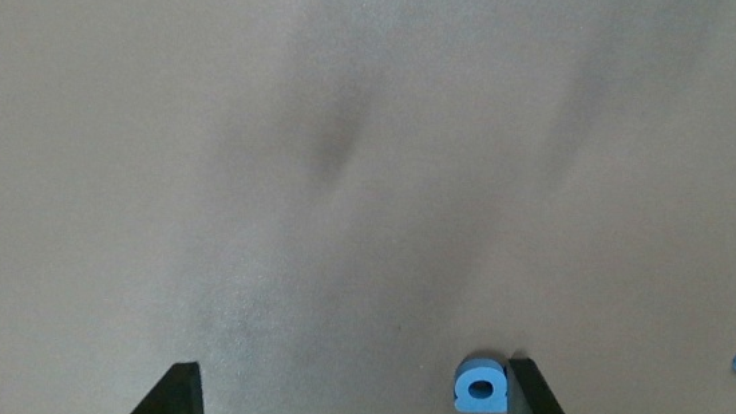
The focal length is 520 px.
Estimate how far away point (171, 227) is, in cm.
22.3
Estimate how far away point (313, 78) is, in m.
0.210
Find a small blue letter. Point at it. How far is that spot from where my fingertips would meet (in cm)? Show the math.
Where the fingertips would meet: at (355, 367), depth ≈ 16.4 cm
Small blue letter: at (481, 378), depth ≈ 23.2 cm
Ahead = object depth - fingertip depth = 23.2 - 16.4 = 6.8 cm
Right of the fingertips ≈ 5.2 cm
Down from the fingertips ≈ 3.0 cm
Distance = √(ahead² + right² + down²) = √(6.8² + 5.2² + 3.0²) = 9.1 cm
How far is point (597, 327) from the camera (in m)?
0.236
